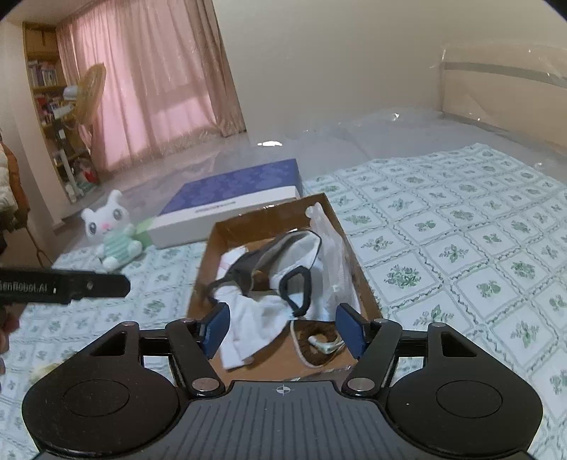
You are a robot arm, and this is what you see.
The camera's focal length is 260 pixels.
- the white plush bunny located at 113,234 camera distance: 21.1 inches
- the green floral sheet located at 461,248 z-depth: 13.8 inches
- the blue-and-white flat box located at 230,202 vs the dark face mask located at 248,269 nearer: the dark face mask
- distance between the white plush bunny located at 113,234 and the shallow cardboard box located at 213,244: 11.5 inches
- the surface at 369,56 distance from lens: 43.6 inches
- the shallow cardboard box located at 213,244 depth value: 17.6 inches
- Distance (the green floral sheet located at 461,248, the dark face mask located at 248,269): 12.8 inches
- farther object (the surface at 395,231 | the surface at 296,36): the surface at 296,36
